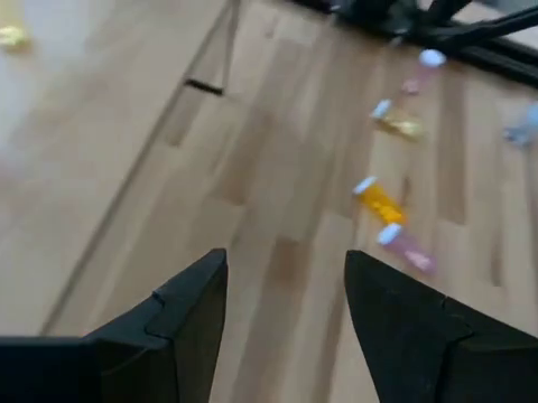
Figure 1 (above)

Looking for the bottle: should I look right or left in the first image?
right
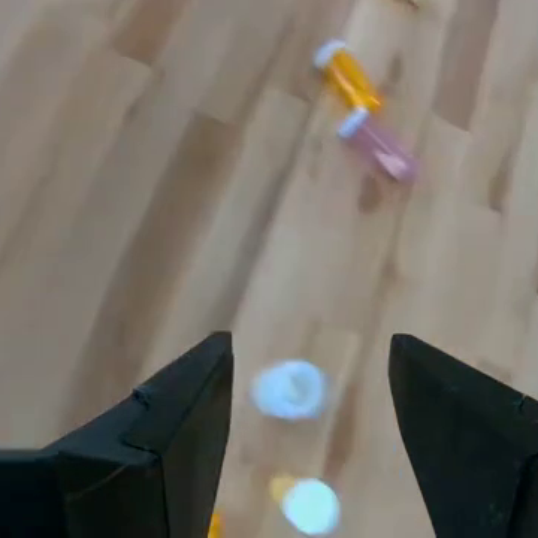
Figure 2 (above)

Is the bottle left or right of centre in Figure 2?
right
